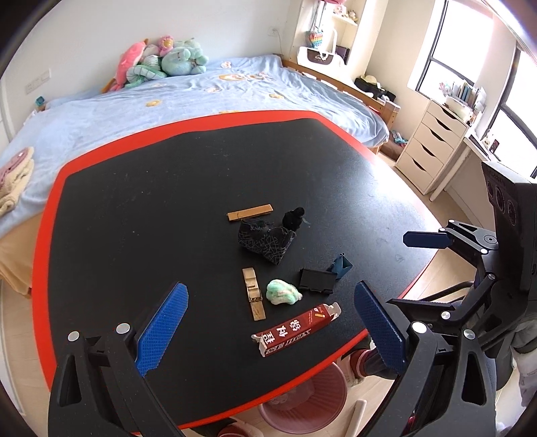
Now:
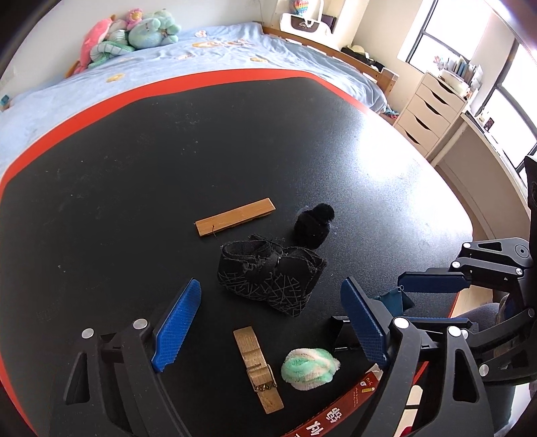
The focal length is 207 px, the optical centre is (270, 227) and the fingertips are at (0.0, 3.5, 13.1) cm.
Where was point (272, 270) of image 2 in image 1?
[265, 234]
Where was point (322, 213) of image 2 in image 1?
[297, 212]
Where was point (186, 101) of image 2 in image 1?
[219, 138]
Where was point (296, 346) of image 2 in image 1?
[276, 278]
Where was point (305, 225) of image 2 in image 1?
[287, 218]
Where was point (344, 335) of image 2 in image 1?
[305, 279]
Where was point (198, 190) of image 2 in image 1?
[229, 198]
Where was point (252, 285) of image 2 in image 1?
[254, 241]
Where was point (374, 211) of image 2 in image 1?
[341, 216]
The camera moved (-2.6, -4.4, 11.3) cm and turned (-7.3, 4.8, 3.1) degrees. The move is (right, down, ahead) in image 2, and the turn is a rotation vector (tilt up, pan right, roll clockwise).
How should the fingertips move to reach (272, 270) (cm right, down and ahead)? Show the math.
Same point in image 1: (265, 234)
Lens distortion: small
Without the rotation = (265, 234) rotated by (7.3, -4.8, -3.1) degrees = (247, 208)
Parallax in y = 208 − 270 = -62 px
Pixels from centre = 208 − 227 = -19 px
Depth = (focal length × move down − pixels from centre × move ahead) / parallax = (207 × (-4.4) − (-19) × 11.3) / (-62) = (-910.8 − (-214.7)) / (-62) = -696.1 / (-62) = 11.2 cm
Right of the camera = (x − centre x) × depth / focal length = (272 − 270) × 11.2 / 207 = 0.1 cm
Down from the camera = (y − centre y) × depth / focal length = (270 − 227) × 11.2 / 207 = 2.3 cm
Offset = (right, down, depth) − fingertips = (0.1, 2.3, 11.2) − (0.0, 3.5, 13.1) = (0.1, -1.2, -1.9) cm
Is that point where the fingertips would close? maybe
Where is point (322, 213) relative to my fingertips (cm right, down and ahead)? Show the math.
Same point in image 1: (297, 212)
Lens distortion: small
Without the rotation = (297, 212) rotated by (7.3, -4.8, -3.1) degrees = (278, 184)
Parallax in x = 278 − 322 = -44 px
Pixels from centre = 278 − 270 = 8 px
Depth = (focal length × move right − pixels from centre × move ahead) / parallax = (207 × (-2.6) − 8 × 11.3) / (-44) = (-538.2 − 90.4) / (-44) = -628.6 / (-44) = 14.3 cm
Right of the camera = (x − centre x) × depth / focal length = (322 − 270) × 14.3 / 207 = 3.6 cm
Down from the camera = (y − centre y) × depth / focal length = (213 − 227) × 14.3 / 207 = -1.0 cm
Offset = (right, down, depth) − fingertips = (3.6, -1.0, 14.3) − (0.0, 3.5, 13.1) = (3.6, -4.5, 1.2) cm
Is that point where the fingertips would close? no
